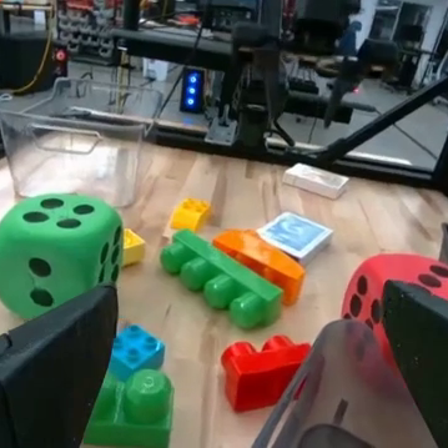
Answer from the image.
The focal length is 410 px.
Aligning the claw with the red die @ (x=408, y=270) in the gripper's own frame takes 13.6 cm right and 8.0 cm down.
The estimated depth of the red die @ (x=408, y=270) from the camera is 30.8 cm.
